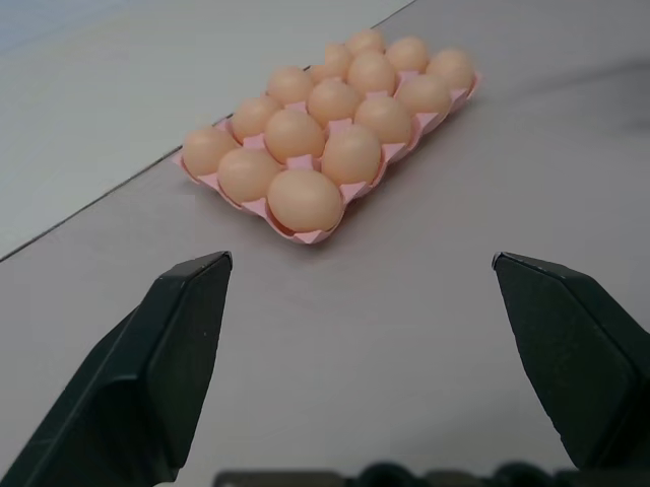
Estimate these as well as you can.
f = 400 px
Query: What's the depth to the surface at (197,82)?
Result: about 40.9 centimeters
Query: What's the depth to the surface at (259,200)?
Result: about 24.5 centimeters
Query: What's the depth to the surface at (592,451)?
Result: about 6.7 centimeters
Query: What's the depth to the surface at (7,236)?
Result: about 28.9 centimeters
Query: What's the depth to the surface at (29,215)?
Result: about 30.2 centimeters
Query: What's the depth to the surface at (361,292)?
Result: about 22.6 centimeters
